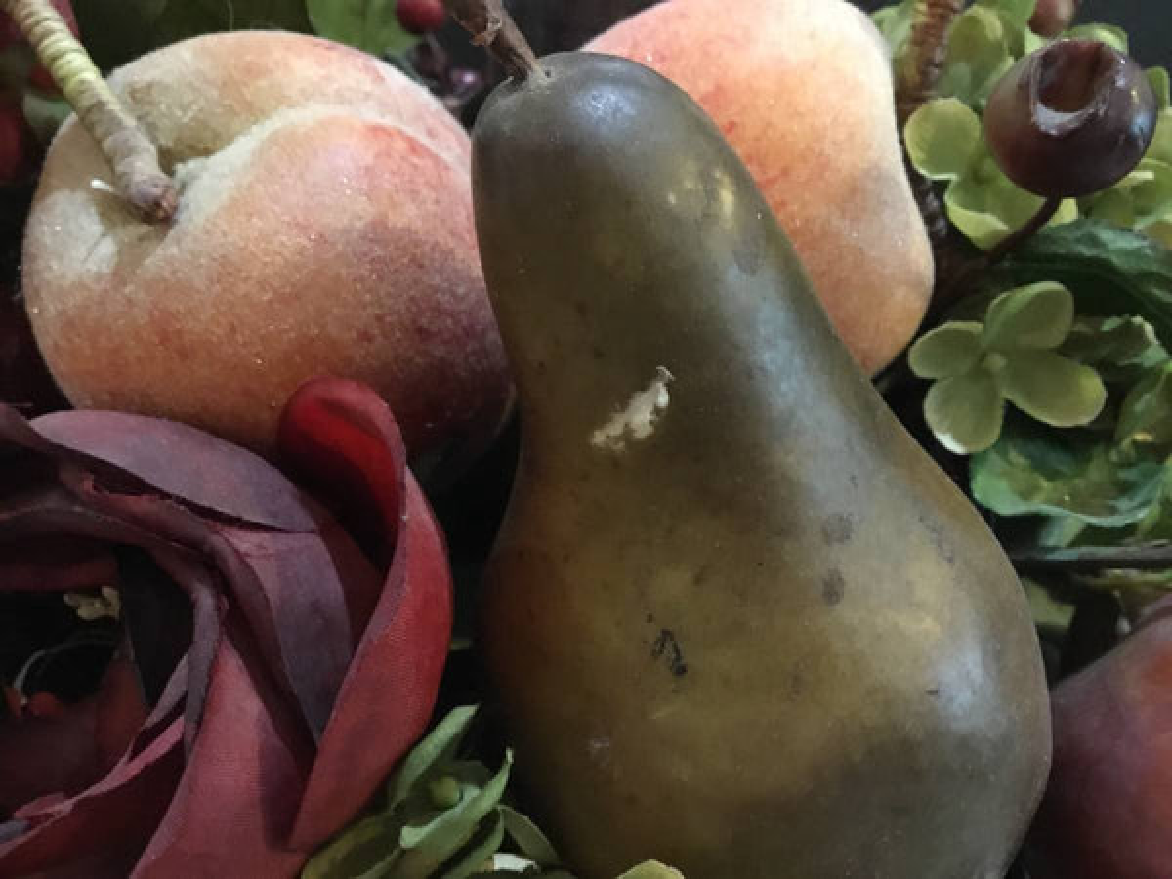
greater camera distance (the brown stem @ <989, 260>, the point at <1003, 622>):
The brown stem @ <989, 260>.
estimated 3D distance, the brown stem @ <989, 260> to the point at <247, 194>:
5 in.
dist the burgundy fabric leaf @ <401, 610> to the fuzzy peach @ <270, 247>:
2 in.
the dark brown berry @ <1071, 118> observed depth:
11 in.
